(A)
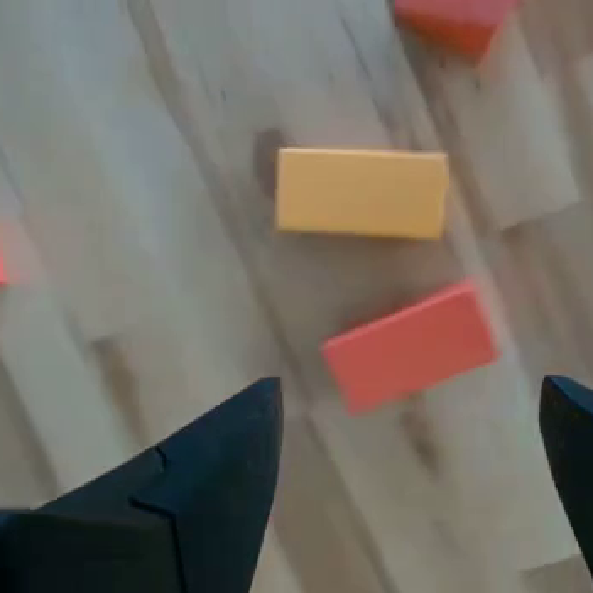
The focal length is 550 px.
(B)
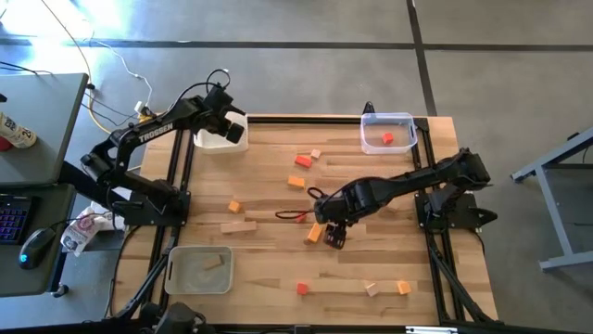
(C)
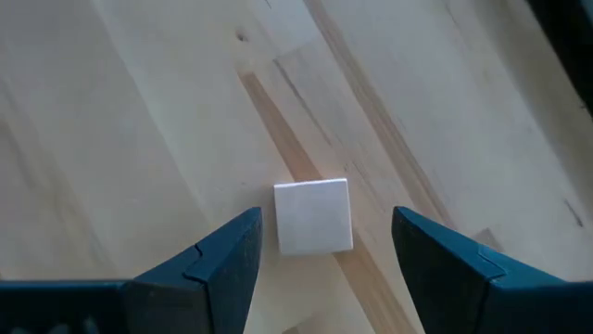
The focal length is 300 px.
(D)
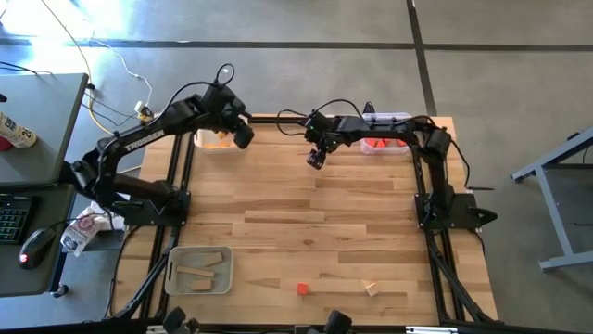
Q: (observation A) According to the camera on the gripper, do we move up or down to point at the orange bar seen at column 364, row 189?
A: up
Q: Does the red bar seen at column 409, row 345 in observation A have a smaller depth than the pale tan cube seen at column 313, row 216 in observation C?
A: nope
